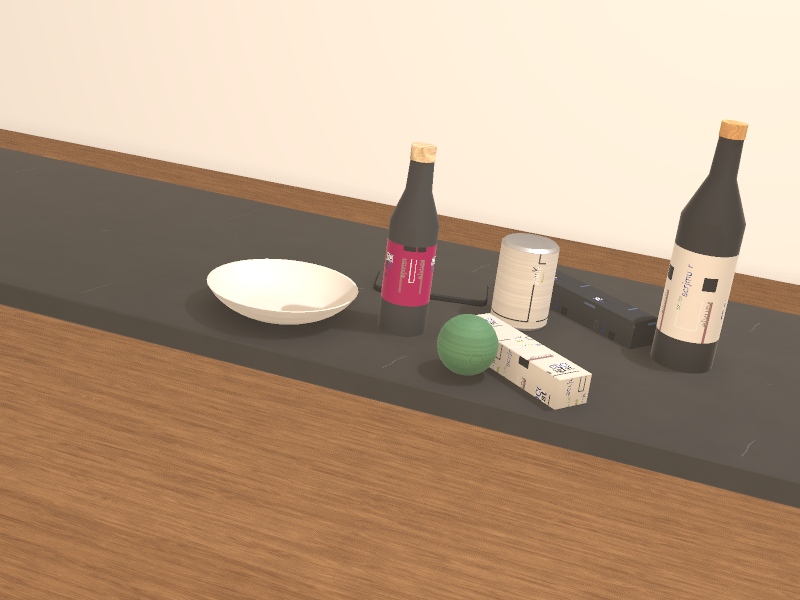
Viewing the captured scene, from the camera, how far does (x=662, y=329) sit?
1.306 metres

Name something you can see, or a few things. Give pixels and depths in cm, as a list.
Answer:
- bottle [703, 263]: 125.3 cm

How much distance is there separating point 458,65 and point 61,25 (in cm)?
204.5

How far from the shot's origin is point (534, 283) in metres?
1.342

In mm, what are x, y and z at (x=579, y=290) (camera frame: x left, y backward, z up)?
(-240, -1427, 13)

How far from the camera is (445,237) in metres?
4.723

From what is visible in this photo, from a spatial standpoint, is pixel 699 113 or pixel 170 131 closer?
pixel 699 113

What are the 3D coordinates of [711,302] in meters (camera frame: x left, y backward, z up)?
(-0.370, -1.269, -0.003)

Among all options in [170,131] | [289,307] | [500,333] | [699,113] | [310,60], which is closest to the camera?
[500,333]

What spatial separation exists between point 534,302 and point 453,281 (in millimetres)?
171

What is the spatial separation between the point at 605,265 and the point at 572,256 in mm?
153

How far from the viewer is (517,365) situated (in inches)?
47.35

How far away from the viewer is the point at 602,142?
4.732 meters

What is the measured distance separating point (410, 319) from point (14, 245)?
0.563m

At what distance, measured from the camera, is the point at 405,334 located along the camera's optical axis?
130.3 centimetres

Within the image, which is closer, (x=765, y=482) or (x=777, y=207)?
(x=765, y=482)

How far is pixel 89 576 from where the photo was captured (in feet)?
7.208

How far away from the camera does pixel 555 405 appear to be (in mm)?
1157
